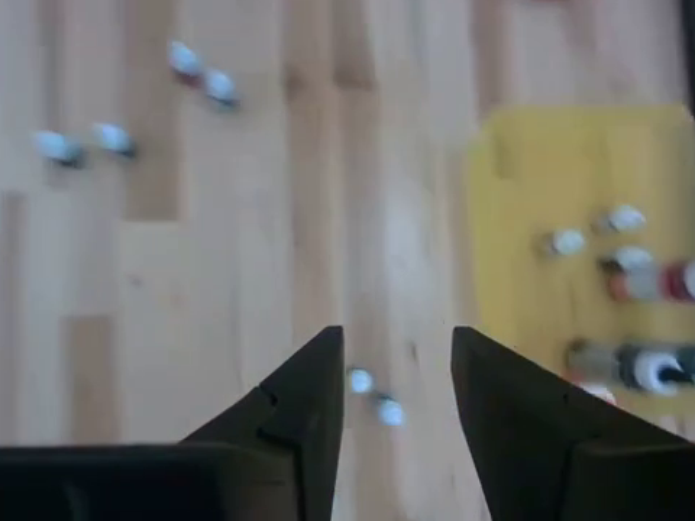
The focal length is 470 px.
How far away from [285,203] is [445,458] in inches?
10.05

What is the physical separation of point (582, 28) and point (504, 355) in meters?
0.484

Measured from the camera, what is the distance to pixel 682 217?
0.448 meters

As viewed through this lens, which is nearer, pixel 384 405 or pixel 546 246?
pixel 384 405

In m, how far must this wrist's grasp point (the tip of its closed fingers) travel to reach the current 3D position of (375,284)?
0.294

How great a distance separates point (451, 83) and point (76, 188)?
1.089ft

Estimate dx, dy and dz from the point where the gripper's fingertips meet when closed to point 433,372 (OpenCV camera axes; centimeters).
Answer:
(6.2, 7.7, 29.5)

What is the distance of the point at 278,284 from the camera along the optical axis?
0.391 meters

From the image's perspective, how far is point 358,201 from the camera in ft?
1.335

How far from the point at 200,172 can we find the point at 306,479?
0.360m

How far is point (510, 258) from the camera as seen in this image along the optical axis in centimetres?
42.2

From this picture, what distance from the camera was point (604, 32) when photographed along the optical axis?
1.502 feet

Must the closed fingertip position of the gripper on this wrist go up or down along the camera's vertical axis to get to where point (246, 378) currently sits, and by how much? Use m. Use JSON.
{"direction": "down", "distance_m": 0.076}

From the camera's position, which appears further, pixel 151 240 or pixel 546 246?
pixel 546 246

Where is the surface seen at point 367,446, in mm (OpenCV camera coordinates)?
(16, 155, 390)

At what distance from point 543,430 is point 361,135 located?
0.373 meters

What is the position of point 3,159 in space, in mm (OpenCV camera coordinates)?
(-269, -79, 369)

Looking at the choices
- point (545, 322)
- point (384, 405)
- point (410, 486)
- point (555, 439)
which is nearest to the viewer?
point (555, 439)

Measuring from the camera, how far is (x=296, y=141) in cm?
40.4

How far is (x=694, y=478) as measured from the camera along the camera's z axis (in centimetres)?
3.9

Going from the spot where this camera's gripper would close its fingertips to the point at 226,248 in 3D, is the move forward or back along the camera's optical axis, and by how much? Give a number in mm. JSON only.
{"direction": "forward", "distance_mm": 279}

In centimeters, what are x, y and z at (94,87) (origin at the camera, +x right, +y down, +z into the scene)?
(-20.5, -14.1, 38.4)

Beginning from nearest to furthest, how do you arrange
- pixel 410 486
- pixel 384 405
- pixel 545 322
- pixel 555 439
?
pixel 555 439, pixel 384 405, pixel 410 486, pixel 545 322

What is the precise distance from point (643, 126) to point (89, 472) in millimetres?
540

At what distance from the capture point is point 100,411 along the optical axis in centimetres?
36.3

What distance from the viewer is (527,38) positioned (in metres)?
0.445

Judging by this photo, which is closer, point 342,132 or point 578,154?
point 342,132
